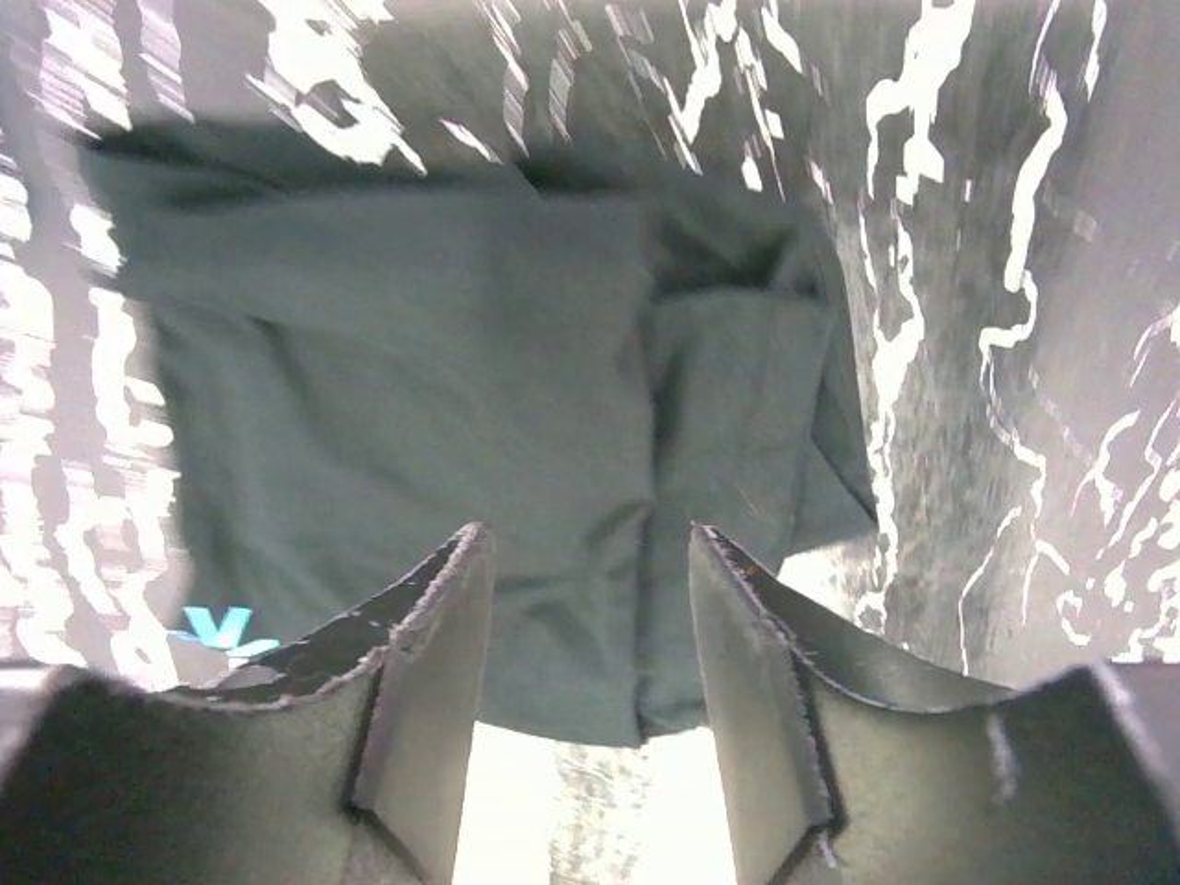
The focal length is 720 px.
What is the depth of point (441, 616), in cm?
10.0
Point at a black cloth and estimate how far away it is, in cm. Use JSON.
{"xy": [583, 351], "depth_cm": 23.5}
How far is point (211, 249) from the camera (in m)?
0.235
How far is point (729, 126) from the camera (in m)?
0.251
